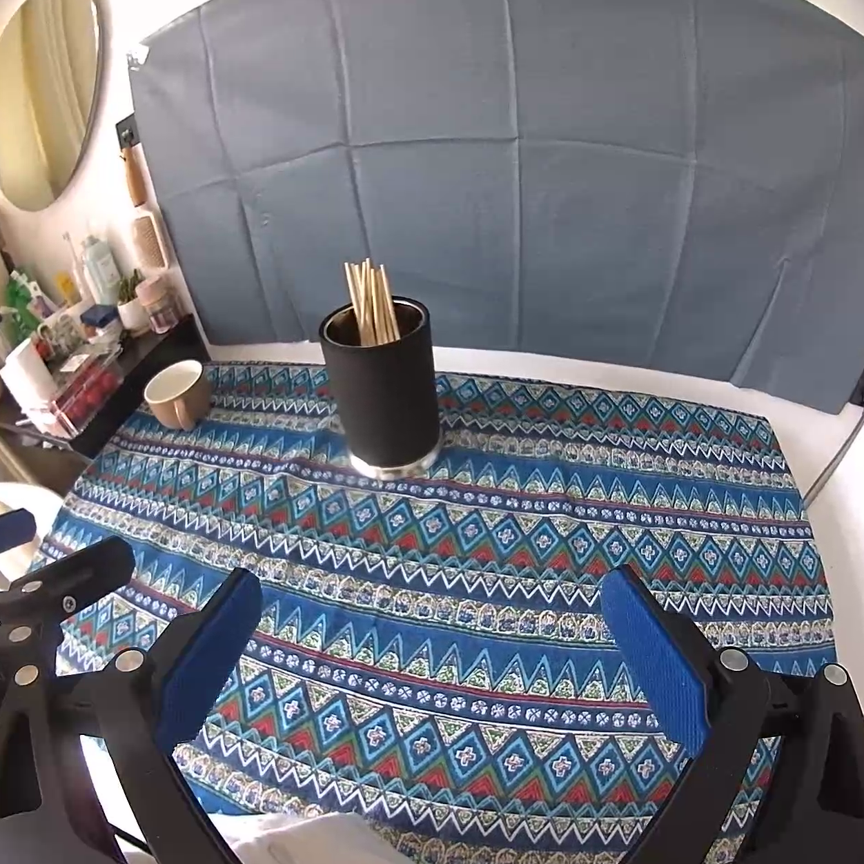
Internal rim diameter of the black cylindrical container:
0.092 m
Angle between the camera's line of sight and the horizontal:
43°
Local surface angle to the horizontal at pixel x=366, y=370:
90°
